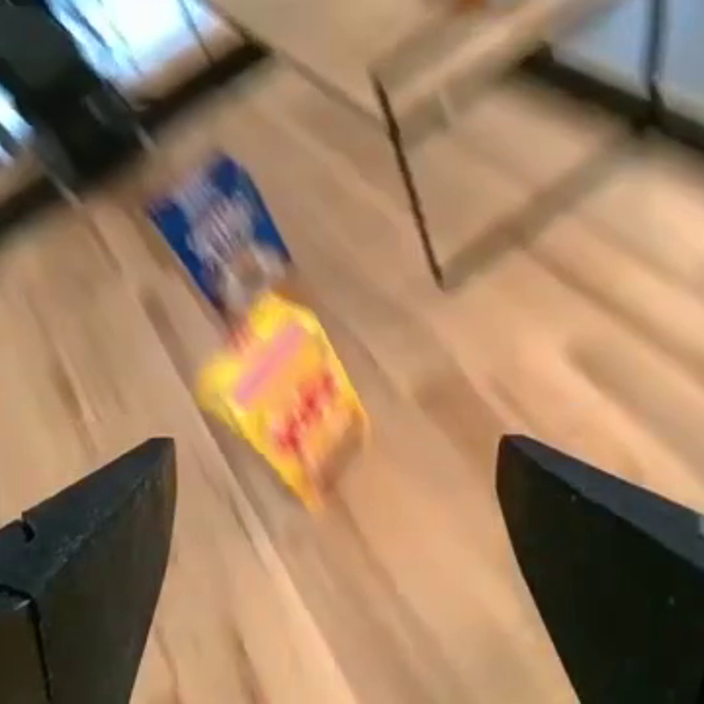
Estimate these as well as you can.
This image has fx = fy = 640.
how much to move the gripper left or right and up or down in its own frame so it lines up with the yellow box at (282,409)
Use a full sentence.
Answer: To line the gripper up with the yellow box at (282,409) in its own frame, it should move 0.012 m to the left and 0.097 m down.
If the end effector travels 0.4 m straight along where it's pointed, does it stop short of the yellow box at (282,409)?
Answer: Nope
